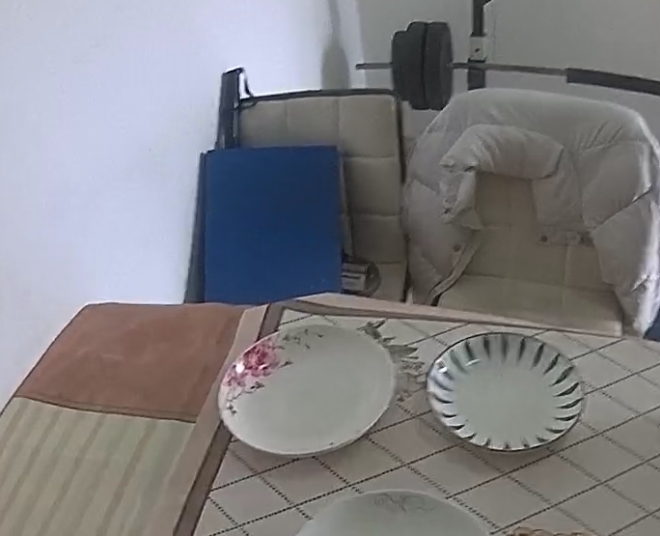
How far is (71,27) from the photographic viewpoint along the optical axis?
2.777 ft

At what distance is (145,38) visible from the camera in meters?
1.037

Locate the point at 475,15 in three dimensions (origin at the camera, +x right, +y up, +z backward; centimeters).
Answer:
(46.0, 87.8, -184.4)

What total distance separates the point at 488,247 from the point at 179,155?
0.689 meters

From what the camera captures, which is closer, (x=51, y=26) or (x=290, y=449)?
(x=290, y=449)

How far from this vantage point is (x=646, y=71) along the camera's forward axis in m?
2.008

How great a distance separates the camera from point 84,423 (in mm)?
710

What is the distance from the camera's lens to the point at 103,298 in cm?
99.1

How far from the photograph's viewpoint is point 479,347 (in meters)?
0.703

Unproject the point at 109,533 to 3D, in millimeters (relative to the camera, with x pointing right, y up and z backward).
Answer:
(-248, -276, -567)

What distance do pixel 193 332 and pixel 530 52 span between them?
1887 mm

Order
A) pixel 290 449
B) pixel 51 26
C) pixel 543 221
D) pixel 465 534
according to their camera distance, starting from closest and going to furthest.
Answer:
1. pixel 465 534
2. pixel 290 449
3. pixel 51 26
4. pixel 543 221

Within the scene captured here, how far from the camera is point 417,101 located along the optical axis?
1.915 m

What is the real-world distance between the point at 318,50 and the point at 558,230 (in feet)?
3.610

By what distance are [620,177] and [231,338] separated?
81.7 centimetres

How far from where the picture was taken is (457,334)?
29.31 inches

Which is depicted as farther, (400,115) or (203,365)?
(400,115)

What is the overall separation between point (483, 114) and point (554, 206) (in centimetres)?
23.9

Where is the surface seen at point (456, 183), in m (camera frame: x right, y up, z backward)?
(0.248, 0.176, -1.164)

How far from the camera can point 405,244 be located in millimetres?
1378

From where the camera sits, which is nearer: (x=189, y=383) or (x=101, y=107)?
(x=189, y=383)

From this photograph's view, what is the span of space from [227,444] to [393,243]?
2.723 feet

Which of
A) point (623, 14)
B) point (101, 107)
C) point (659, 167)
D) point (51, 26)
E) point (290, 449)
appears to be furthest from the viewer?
point (623, 14)
